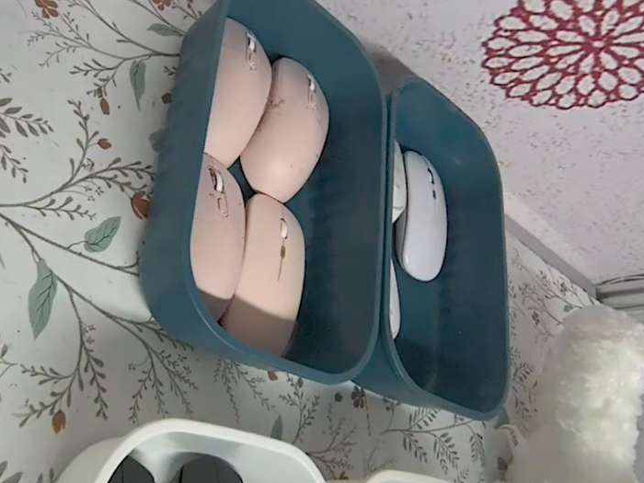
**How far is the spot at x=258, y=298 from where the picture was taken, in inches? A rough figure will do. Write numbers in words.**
Sixteen inches

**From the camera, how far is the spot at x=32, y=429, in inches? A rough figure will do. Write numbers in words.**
Twelve inches

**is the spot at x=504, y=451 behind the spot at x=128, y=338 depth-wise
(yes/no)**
Yes

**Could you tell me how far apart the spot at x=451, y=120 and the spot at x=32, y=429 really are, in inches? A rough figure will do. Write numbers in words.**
Seventeen inches

